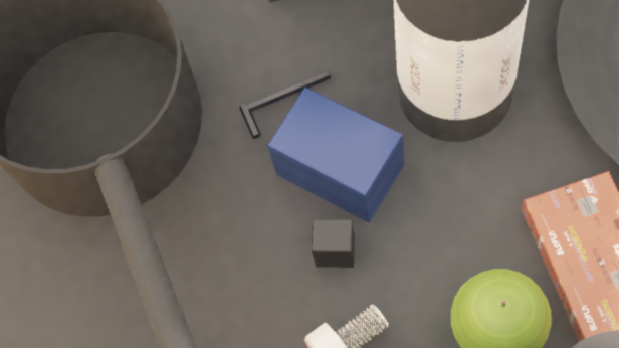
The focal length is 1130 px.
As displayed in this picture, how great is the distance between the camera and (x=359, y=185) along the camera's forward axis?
0.798 meters

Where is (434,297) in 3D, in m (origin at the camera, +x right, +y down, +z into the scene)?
(0.091, 0.089, 0.820)

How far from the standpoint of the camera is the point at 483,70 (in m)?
0.764

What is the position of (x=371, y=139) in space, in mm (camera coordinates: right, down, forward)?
(44, -25, 811)

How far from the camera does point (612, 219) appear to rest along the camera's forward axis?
808 mm

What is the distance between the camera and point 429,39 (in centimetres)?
73.2

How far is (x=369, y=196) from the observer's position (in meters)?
0.806

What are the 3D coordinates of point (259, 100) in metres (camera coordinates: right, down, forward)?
(-0.039, -0.058, 0.888)

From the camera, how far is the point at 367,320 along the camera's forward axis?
791 millimetres

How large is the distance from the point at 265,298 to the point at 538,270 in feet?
0.652

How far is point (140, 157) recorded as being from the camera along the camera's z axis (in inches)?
31.71

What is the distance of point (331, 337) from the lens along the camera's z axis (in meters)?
0.777

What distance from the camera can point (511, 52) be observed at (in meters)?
0.769
